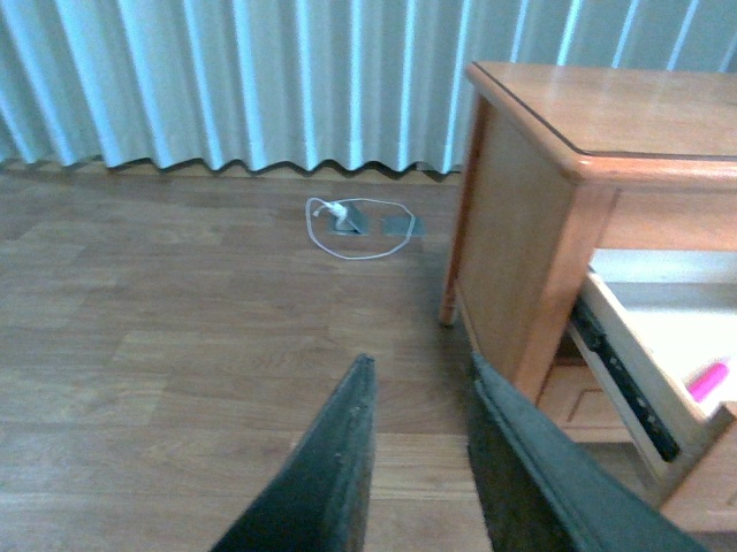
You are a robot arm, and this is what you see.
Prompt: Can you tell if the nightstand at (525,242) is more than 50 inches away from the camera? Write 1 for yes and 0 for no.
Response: 0

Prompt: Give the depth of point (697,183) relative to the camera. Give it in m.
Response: 0.374 metres

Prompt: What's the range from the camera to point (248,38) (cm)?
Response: 133.9 centimetres

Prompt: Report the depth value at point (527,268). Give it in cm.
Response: 49.4 centimetres

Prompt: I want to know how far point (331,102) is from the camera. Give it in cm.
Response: 149.2 centimetres

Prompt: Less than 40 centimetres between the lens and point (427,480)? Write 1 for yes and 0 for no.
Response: 0

